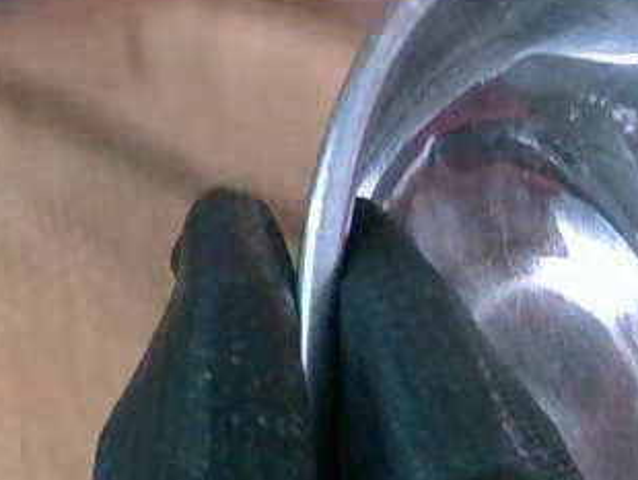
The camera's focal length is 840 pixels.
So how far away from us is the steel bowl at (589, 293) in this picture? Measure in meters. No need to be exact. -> ~0.17 m.
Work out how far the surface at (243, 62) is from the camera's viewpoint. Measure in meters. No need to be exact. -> ~0.38 m.
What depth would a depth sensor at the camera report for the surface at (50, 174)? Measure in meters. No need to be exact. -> ~0.30 m.
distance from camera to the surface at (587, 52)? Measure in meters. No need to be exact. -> ~0.16 m.
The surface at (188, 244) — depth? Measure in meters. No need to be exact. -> ~0.08 m.
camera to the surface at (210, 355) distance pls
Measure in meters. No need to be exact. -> ~0.07 m.
